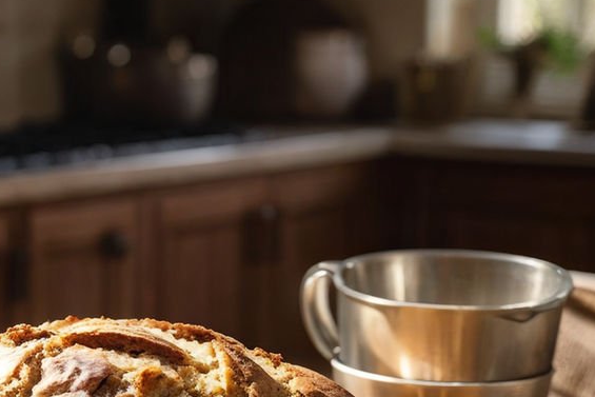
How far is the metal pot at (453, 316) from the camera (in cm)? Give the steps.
Endpoints: (300, 312), (562, 312)
Real size ~ 21.2 cm
Apparent size = 562 - 300 = 262 px
Focal length ~ 1490 px
Distance from the camera = focal length * real size / apparent size = 1490 * 21.2 / 262 = 120.6 cm
